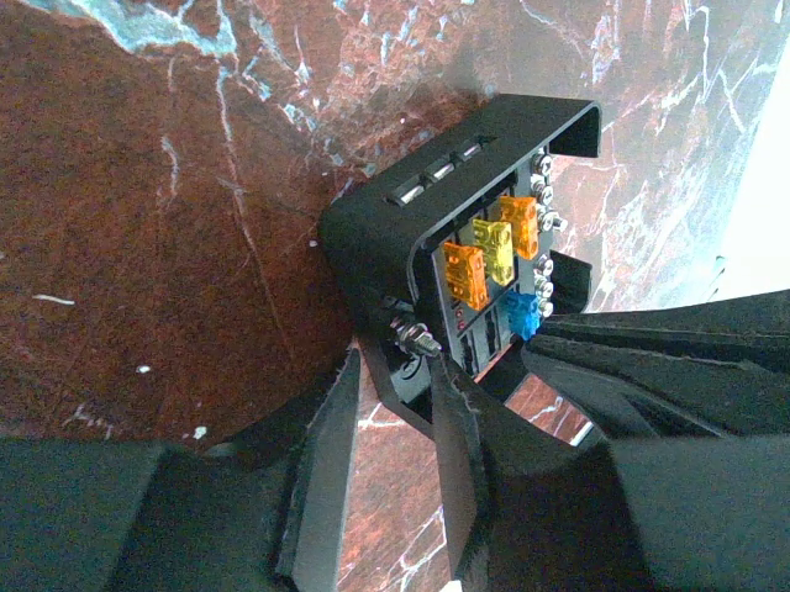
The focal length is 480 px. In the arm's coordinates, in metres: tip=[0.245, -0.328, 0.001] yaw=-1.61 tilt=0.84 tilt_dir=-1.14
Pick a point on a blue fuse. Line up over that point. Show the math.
Blue fuse: pixel (522, 305)
Spot straight below the gripper: (376, 355)
Gap right in the picture ≈ 0.041 m
Gap up in the picture ≈ 0.012 m
Picture right, in the arm's axes = (cos(yaw), sin(yaw)) = (cos(-1.61), sin(-1.61)) = (-0.039, -0.999)
Picture up, in the arm's axes = (-sin(yaw), cos(yaw)) = (0.999, -0.039)
Move = gap right × picture right + gap up × picture up = 0.041 × (-0.039, -0.999) + 0.012 × (0.999, -0.039) = (0.010, -0.041) m
Target = tip + move = (0.245, -0.328) + (0.010, -0.041) = (0.255, -0.369) m
Distance to move = √(0.010² + (-0.041)²) = 0.042 m
Lined up to begin with (within 0.02 m)? 0.042 ≥ 0.02, so no
